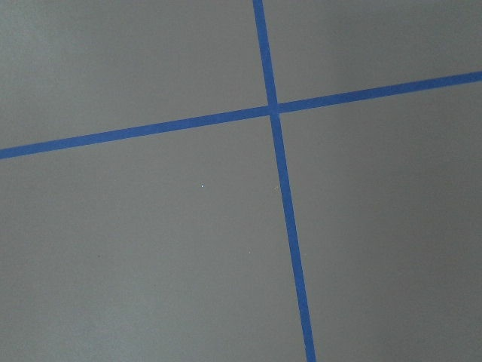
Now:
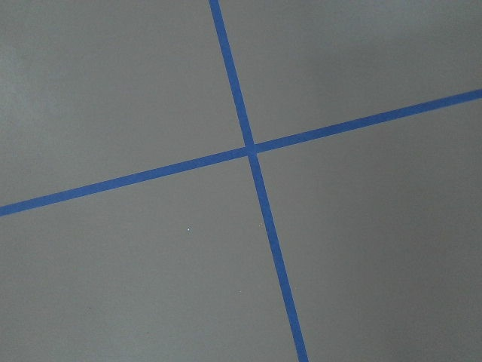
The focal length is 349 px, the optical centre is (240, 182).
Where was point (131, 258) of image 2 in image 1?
[142, 210]
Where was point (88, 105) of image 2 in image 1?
[107, 48]
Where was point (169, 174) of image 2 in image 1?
[187, 128]
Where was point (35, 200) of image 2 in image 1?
[49, 143]
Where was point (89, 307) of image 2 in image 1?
[98, 255]
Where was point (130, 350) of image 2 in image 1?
[136, 300]
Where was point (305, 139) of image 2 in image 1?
[331, 102]
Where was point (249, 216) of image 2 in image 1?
[265, 178]
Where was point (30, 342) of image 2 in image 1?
[37, 284]
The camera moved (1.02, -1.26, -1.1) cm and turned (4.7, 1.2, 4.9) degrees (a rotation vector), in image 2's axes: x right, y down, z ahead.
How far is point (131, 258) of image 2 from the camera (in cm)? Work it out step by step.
In image 1: (142, 210)
Lens distortion: small
Without the rotation = (142, 210) rotated by (-4.7, -1.2, -4.9) degrees = (137, 248)
Shift in y = 248 - 258 = -10 px
Pixels from centre = 248 - 182 = 66 px
Depth = (focal length * move down - pixels from centre * move ahead) / shift = (349 * (-1.26) - 66 * (-1.1)) / (-10) = (-439.74 - (-72.6)) / (-10) = -367.14 / (-10) = 36.7 cm
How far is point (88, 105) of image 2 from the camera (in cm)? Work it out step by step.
In image 1: (107, 48)
Lens distortion: small
Without the rotation = (107, 48) rotated by (-4.7, -1.2, -4.9) degrees = (93, 91)
Shift in y = 91 - 105 = -14 px
Pixels from centre = 91 - 182 = -91 px
Depth = (focal length * move down - pixels from centre * move ahead) / shift = (349 * (-1.26) - (-91) * (-1.1)) / (-14) = (-439.74 - 100.1) / (-14) = -539.84 / (-14) = 38.6 cm
